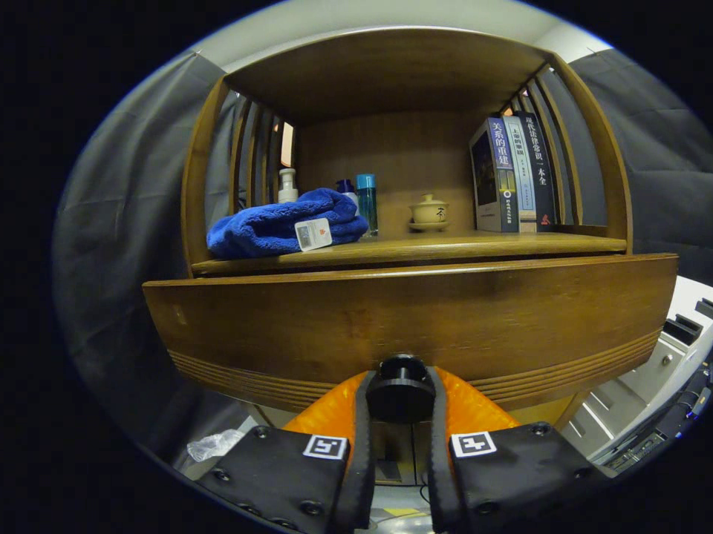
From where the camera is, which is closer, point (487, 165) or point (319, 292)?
point (319, 292)

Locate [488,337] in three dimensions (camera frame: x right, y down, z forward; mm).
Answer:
(82, 51, 132)

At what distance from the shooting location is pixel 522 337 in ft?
0.416

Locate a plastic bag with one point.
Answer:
(214,445)

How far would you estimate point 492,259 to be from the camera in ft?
0.649

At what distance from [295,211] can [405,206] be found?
36.5 cm

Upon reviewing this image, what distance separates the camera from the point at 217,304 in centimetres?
17.9

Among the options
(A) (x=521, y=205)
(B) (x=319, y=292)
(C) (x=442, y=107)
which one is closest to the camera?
(B) (x=319, y=292)

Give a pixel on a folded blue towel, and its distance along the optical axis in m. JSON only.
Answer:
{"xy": [277, 226], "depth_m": 0.240}

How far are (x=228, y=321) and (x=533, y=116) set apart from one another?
22.59 inches

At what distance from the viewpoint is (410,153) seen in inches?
20.69

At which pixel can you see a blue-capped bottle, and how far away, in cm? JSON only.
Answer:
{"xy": [366, 200], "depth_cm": 47.2}

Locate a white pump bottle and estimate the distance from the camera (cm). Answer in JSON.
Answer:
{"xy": [287, 185], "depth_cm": 48.7}

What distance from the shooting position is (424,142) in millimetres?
511

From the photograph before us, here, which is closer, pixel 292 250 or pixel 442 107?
pixel 292 250

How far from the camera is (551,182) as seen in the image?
0.966ft

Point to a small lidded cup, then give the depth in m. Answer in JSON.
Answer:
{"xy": [429, 211], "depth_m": 0.450}

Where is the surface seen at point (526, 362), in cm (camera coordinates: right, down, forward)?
(11.7, 7.9, 12.9)

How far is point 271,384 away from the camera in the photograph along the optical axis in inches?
6.97

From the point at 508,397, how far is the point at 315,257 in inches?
8.62

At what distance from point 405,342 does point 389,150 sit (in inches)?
21.67

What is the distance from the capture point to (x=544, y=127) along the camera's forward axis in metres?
0.261
